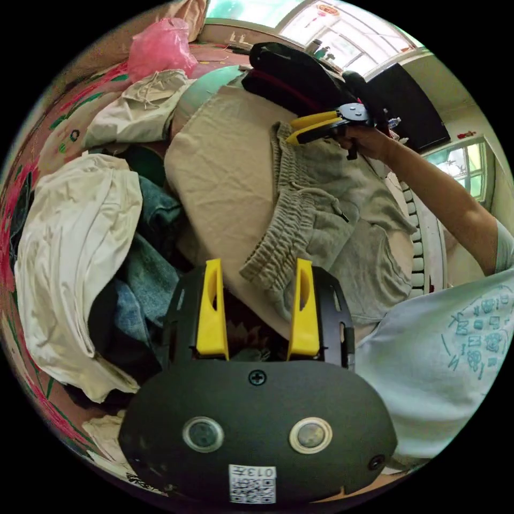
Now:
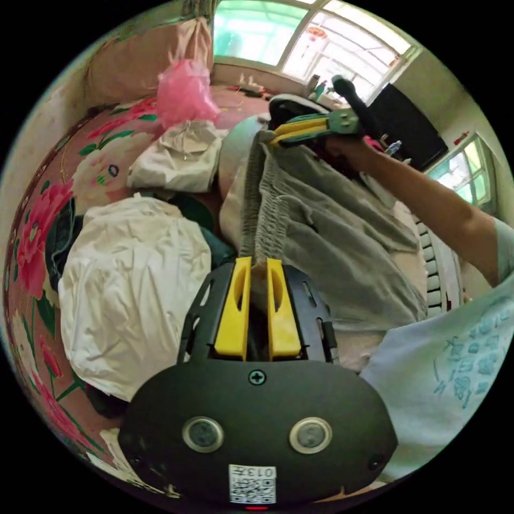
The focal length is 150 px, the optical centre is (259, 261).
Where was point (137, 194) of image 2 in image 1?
[86, 152]
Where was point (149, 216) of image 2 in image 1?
[89, 172]
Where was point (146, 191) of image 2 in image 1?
[98, 148]
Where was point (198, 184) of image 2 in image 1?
[152, 131]
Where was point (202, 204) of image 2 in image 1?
[154, 153]
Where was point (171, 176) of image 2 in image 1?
[122, 127]
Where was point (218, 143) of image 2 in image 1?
[185, 88]
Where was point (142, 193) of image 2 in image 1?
[91, 150]
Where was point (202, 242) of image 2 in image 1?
[135, 193]
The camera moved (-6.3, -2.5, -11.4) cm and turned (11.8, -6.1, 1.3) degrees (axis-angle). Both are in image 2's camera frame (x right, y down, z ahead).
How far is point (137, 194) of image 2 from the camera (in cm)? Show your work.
Same point in image 1: (86, 152)
Lens distortion: too large to triangulate
Depth by eye ≈ 39.0 cm
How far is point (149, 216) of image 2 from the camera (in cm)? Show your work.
Same point in image 1: (89, 172)
Lens distortion: too large to triangulate
Depth by eye ≈ 36.8 cm
